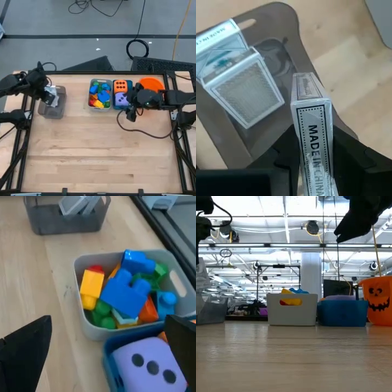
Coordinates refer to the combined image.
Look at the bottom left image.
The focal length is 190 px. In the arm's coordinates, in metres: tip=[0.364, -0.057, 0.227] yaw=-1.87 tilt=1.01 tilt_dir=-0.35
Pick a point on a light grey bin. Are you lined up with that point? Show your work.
Light grey bin: pixel (135, 315)
Spot straight below the gripper: (84, 388)
Gap right in the picture: about 0.068 m
Gap up in the picture: about 0.084 m
Picture right, in the arm's axes = (cos(yaw), sin(yaw)) = (cos(-1.87), sin(-1.87)) = (-0.295, -0.956)
Picture up, in the arm's axes = (-sin(yaw), cos(yaw)) = (0.956, -0.295)
Move = gap right * picture right + gap up * picture up = 0.068 * (-0.295, -0.956) + 0.084 * (0.956, -0.295) = (0.060, -0.090) m
Goal = tip + move = (0.364, -0.057) + (0.060, -0.090) = (0.424, -0.147) m
Length of the move = sqrt(0.060^2 + (-0.090)^2) = 0.108 m
Lined up (within 0.02 m)? 0.108 >= 0.02, so no
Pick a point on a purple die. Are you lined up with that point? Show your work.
Purple die: pixel (149, 363)
Spot straight below the gripper: (84, 388)
Gap right in the picture: about 0.078 m
Gap up in the picture: about 0.017 m
Picture right, in the arm's axes = (cos(yaw), sin(yaw)) = (cos(-1.87), sin(-1.87)) = (-0.295, -0.956)
Picture up, in the arm's axes = (-sin(yaw), cos(yaw)) = (0.956, -0.295)
Move = gap right * picture right + gap up * picture up = 0.078 * (-0.295, -0.956) + 0.017 * (0.956, -0.295) = (-0.007, -0.080) m
Goal = tip + move = (0.364, -0.057) + (-0.007, -0.080) = (0.357, -0.137) m
Length of the move = sqrt((-0.007)^2 + (-0.080)^2) = 0.080 m
Lined up (within 0.02 m)? 0.080 >= 0.02, so no
